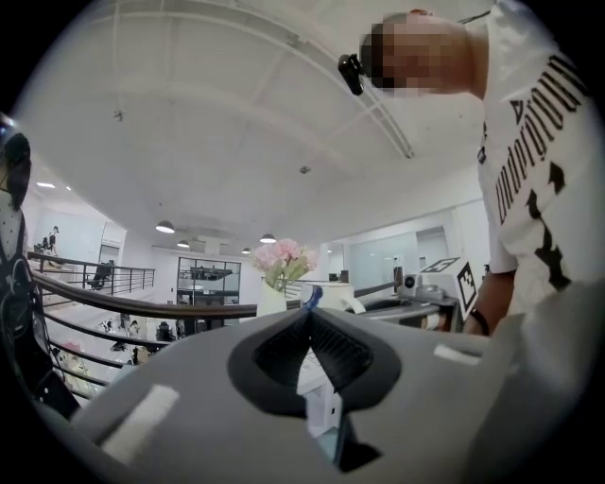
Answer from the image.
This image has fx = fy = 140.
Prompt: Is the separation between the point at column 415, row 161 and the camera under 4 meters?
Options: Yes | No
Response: Yes

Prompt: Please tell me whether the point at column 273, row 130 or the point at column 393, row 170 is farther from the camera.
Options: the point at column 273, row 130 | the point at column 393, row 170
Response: the point at column 393, row 170

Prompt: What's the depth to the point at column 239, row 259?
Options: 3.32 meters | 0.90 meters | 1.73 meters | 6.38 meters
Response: 6.38 meters

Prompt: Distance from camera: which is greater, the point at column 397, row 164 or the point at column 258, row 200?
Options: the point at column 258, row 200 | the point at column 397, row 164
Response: the point at column 258, row 200

